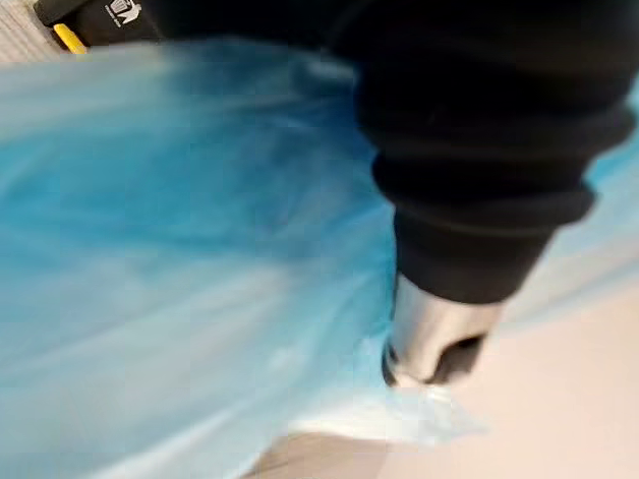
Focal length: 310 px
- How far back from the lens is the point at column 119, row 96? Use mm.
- Roughly 124 mm
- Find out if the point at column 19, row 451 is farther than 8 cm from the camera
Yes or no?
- Yes
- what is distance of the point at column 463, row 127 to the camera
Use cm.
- Roughly 6.0 cm
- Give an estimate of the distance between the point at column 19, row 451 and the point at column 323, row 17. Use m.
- Roughly 0.217 m
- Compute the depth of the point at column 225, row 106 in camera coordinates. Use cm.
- Roughly 11.4 cm
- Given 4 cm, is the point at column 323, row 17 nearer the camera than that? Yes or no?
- No
